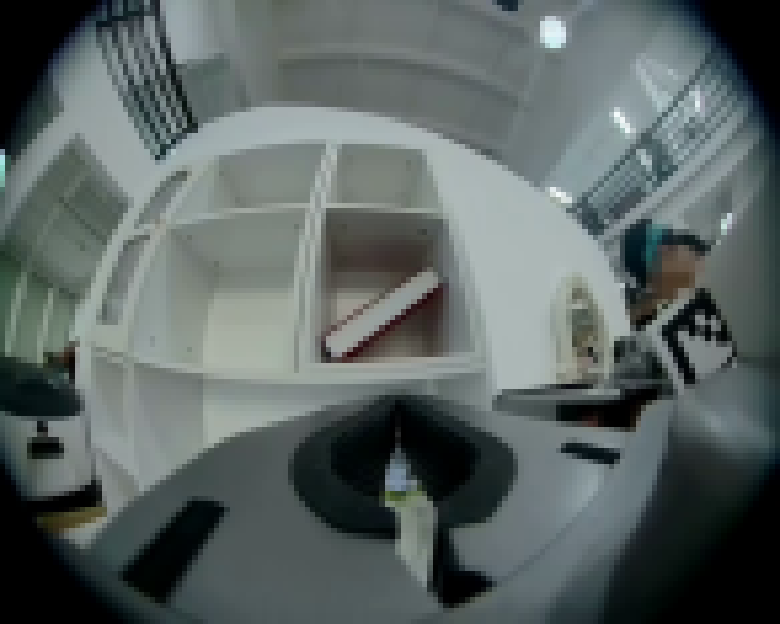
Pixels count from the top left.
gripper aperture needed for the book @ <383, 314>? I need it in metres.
0.060 m
